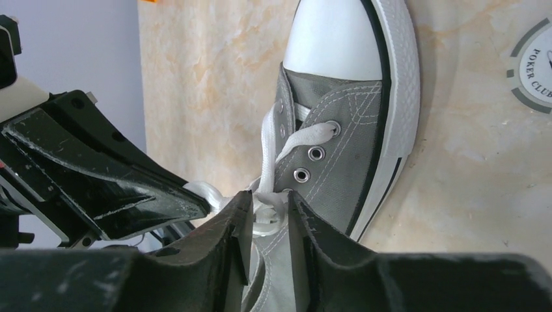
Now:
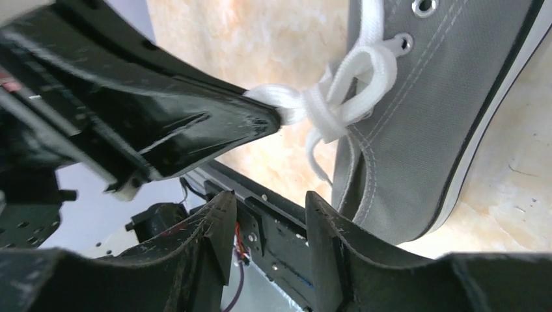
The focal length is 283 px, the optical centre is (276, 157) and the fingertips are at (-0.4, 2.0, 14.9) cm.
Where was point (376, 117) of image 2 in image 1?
[272, 237]
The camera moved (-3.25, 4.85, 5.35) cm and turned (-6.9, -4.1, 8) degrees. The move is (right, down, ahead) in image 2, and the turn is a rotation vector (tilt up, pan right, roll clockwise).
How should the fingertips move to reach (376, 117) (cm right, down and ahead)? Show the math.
Match in image 1: (272, 237)
Lens distortion: small
Corrected for the turn = (272, 237) rotated by (6.9, 4.1, -8) degrees = (301, 200)
Shift in y = 200 - 117 = 83 px
Pixels from centre = 200 - 157 = 43 px
Depth = (focal length * move down - pixels from centre * move ahead) / shift = (283 * 4.85 - 43 * 5.35) / 83 = (1372.55 - 230.05) / 83 = 1142.5 / 83 = 13.8 cm
Right of the camera = (x - centre x) * depth / focal length = (376 - 276) * 13.8 / 283 = 4.9 cm
Down from the camera = (y - centre y) * depth / focal length = (117 - 157) * 13.8 / 283 = -2.0 cm
Offset = (right, down, depth) - fingertips = (4.9, -2.0, 13.8) - (-0.4, 2.0, 14.9) = (5.3, -4.0, -1.1) cm
Between the fingers? no
